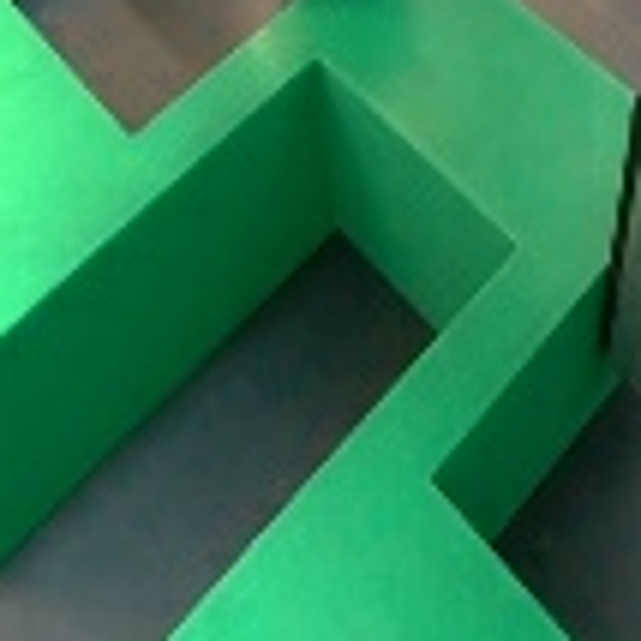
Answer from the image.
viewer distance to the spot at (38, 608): 14 centimetres
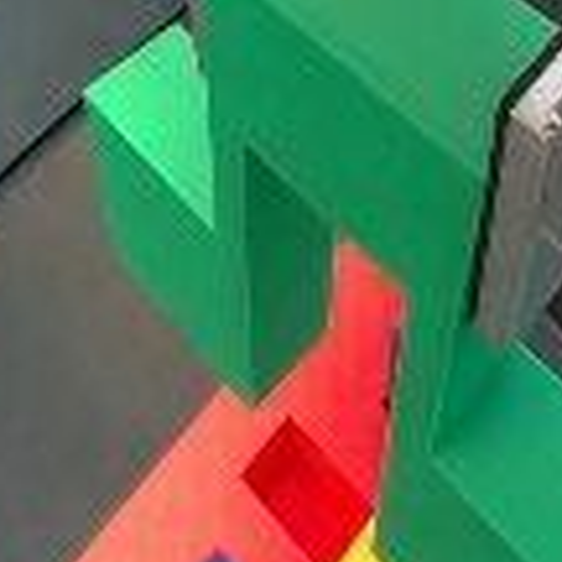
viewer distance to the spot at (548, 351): 47 centimetres
